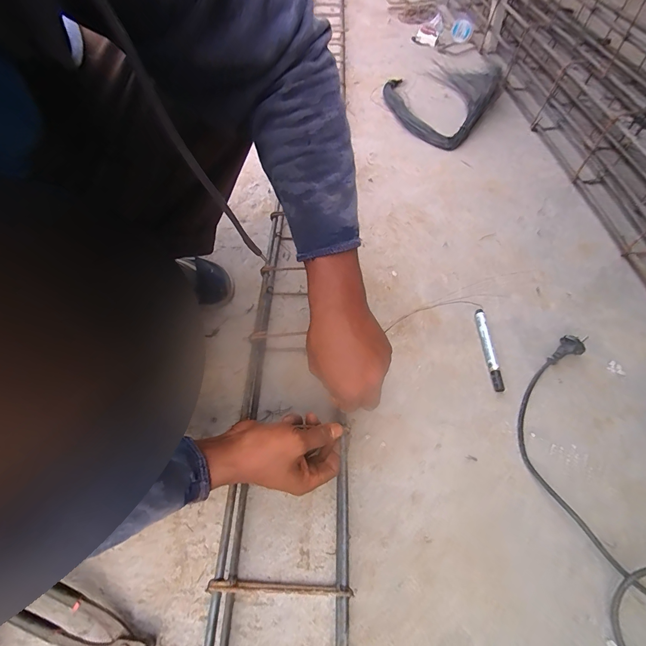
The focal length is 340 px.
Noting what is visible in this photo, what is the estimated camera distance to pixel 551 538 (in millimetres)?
412

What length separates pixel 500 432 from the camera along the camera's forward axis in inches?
19.14

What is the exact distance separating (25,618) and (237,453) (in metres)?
0.28

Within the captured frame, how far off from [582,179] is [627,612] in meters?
0.82

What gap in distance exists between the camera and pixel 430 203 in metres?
0.77

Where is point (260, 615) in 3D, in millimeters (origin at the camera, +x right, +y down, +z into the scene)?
(-69, 327, 384)

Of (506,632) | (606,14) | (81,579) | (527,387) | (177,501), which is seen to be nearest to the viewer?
(177,501)

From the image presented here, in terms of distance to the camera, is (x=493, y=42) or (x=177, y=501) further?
(x=493, y=42)

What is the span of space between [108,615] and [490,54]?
166.5 cm

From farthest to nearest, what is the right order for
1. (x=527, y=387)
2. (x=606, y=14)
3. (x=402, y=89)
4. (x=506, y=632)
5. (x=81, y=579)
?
(x=402, y=89) → (x=606, y=14) → (x=527, y=387) → (x=81, y=579) → (x=506, y=632)

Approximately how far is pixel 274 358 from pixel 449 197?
548 millimetres

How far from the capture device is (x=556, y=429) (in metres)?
0.48

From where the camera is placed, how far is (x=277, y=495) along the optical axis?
1.482ft

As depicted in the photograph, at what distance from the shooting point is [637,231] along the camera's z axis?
665mm

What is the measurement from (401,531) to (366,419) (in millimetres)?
142

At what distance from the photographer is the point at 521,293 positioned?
0.62m

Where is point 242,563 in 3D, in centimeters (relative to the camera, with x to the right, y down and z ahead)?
(-9.5, 28.6, 40.9)

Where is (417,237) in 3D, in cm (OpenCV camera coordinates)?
(19.7, -17.7, 71.3)

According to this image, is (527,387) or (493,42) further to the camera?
(493,42)

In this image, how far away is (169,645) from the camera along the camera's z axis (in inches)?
14.58

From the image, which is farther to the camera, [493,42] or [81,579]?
[493,42]

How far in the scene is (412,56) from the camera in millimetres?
1214

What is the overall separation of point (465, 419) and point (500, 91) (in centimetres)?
104.8
